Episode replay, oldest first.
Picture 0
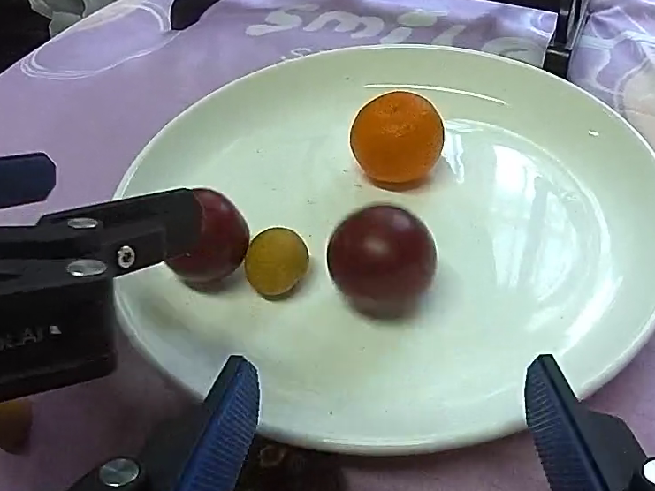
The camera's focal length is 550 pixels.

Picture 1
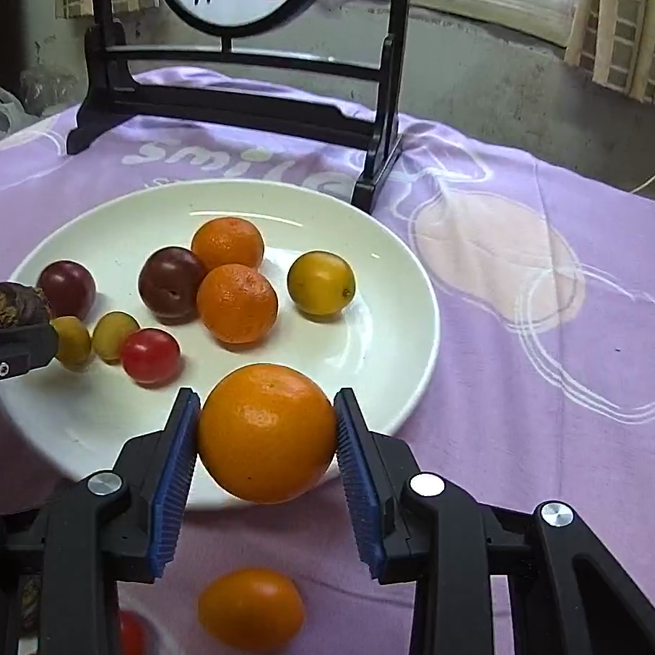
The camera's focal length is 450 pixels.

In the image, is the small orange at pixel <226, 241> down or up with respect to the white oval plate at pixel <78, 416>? up
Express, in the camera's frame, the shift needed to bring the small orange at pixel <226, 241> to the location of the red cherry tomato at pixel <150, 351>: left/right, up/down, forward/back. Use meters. 0.03 left, 0.06 down, 0.05 back
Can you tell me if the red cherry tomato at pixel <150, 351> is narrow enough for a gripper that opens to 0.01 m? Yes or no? No
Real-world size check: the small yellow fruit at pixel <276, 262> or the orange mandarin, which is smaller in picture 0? small yellow fruit
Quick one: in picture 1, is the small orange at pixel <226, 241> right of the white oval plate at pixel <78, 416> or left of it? right
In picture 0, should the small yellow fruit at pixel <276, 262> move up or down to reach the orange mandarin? up
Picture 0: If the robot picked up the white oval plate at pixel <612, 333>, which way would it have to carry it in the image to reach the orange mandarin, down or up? up
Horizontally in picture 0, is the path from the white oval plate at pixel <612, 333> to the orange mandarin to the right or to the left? left
